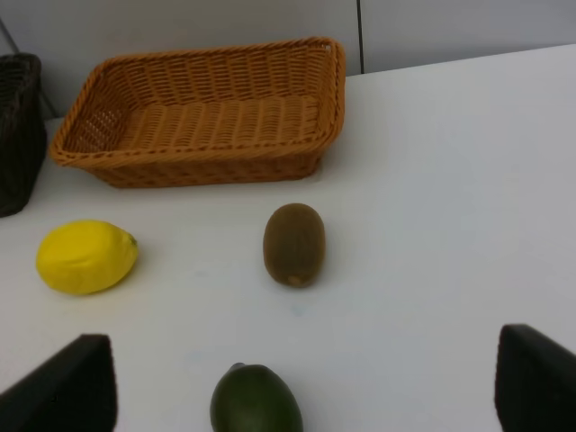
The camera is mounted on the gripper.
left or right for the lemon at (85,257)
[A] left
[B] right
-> A
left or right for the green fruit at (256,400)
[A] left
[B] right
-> A
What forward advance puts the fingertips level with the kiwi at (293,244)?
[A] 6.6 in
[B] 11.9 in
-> B
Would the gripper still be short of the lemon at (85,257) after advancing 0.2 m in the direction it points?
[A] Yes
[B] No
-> A
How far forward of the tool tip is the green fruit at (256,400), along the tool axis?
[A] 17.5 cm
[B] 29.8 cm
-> A
